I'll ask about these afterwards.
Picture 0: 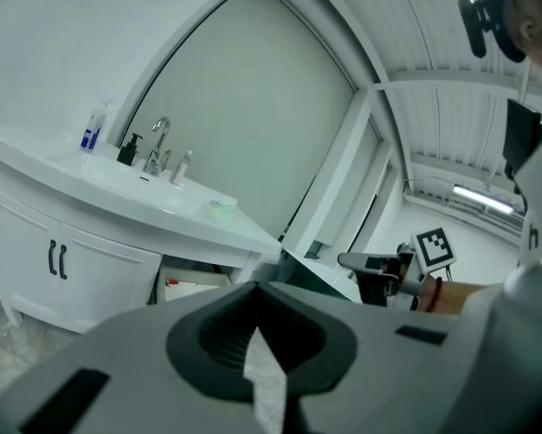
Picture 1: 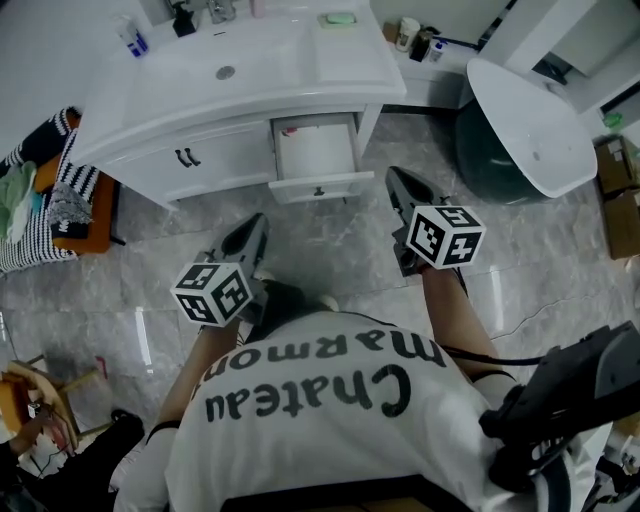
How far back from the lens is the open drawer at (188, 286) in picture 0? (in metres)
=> 0.5 meters
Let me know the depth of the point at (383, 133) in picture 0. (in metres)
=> 1.9 meters
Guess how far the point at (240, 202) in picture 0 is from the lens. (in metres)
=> 1.2 meters
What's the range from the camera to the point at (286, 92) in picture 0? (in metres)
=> 1.0 meters
